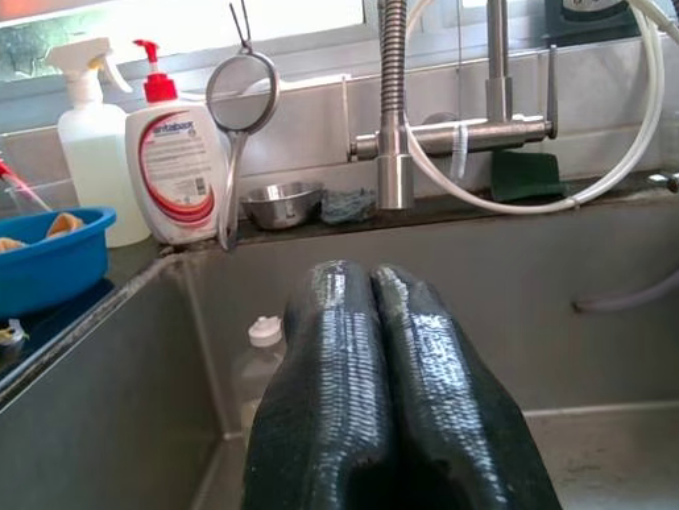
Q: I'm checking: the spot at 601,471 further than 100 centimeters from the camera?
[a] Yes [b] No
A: b
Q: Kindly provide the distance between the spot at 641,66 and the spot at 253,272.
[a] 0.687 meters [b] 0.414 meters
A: b
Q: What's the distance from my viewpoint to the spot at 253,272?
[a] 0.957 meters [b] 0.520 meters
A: b
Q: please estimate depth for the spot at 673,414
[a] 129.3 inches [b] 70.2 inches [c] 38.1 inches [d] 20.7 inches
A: d
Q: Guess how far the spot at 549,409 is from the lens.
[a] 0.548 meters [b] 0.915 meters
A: a
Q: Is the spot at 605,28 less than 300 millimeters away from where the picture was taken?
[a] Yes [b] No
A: b
